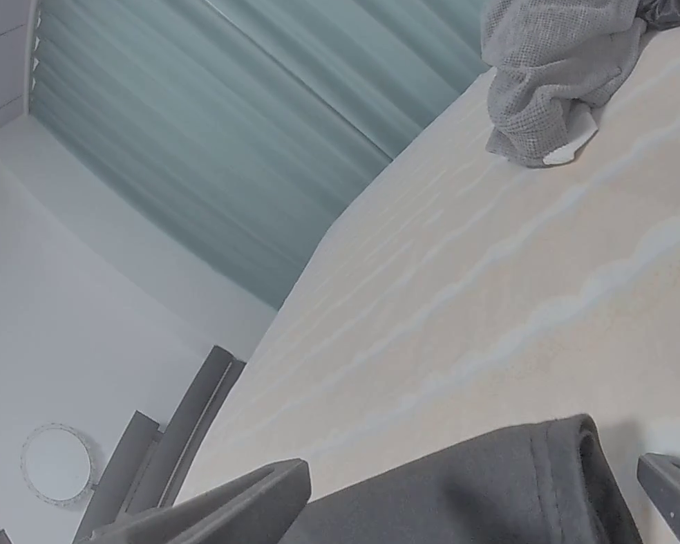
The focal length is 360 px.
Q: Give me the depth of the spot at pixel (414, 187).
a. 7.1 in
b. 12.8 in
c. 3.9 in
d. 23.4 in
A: d.
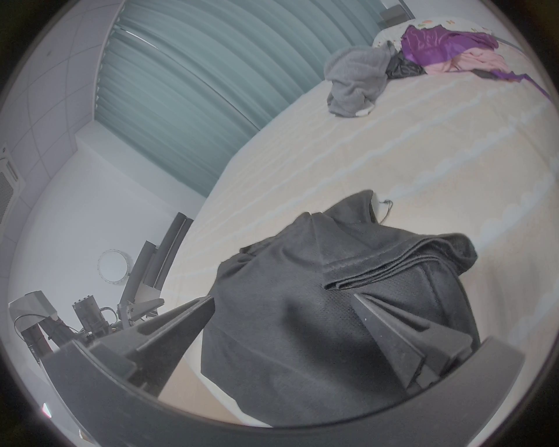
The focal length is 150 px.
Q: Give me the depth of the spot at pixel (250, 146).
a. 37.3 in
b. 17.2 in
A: a.
